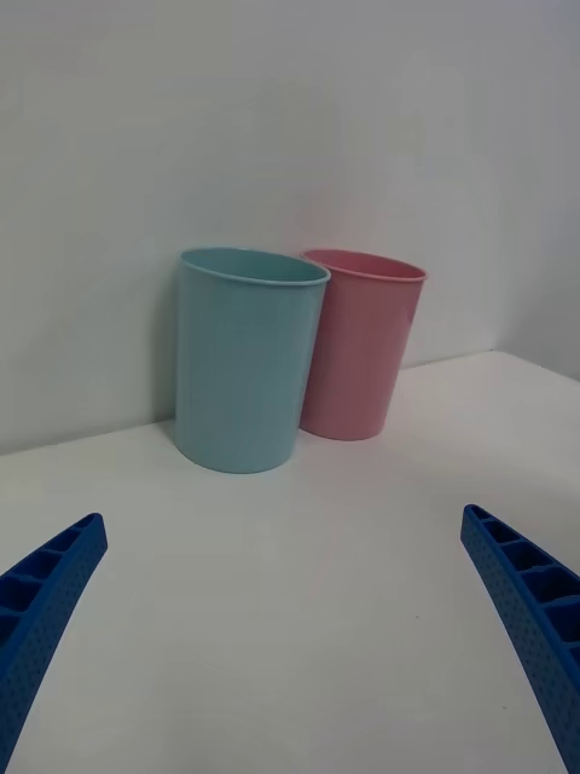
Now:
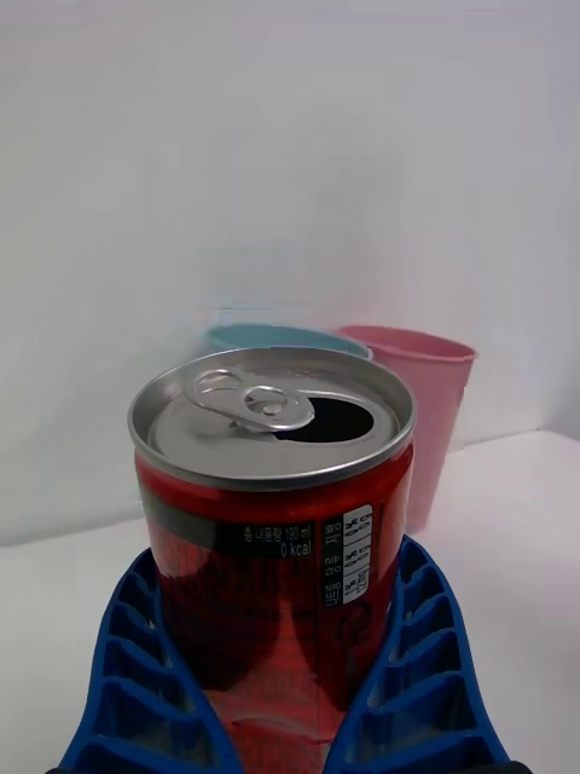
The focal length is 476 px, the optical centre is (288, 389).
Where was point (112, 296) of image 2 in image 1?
[85, 222]
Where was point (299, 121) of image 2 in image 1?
[258, 42]
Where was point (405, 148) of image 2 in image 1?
[364, 70]
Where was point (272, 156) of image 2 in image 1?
[232, 80]
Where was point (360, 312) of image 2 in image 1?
[322, 237]
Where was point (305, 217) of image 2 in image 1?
[266, 142]
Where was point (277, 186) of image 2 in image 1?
[238, 111]
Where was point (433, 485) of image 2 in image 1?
[387, 396]
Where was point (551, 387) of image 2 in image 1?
[504, 309]
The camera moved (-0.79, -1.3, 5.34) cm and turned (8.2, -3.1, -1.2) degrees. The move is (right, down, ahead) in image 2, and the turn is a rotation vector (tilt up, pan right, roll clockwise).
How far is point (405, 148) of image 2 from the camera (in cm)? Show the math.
In image 1: (364, 70)
Lens distortion: small
Without the rotation = (364, 70) rotated by (-8.2, 3.1, 1.2) degrees = (389, 160)
Disparity in x = 389 - 405 = -16 px
Pixels from centre = 389 - 288 = 101 px
Depth = (focal length · move right - pixels from centre · move ahead) / disparity = (476 · (-0.79) - 101 · 5.34) / (-16) = (-376.04 - 539.34) / (-16) = -915.38 / (-16) = 57.2 cm
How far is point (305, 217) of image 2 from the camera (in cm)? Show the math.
In image 1: (266, 142)
Lens distortion: small
Without the rotation = (266, 142) rotated by (-8.2, 3.1, 1.2) degrees = (297, 223)
Disparity in x = 297 - 305 = -8 px, too small to triangulate
Depth by eye ≈ 52.5 cm
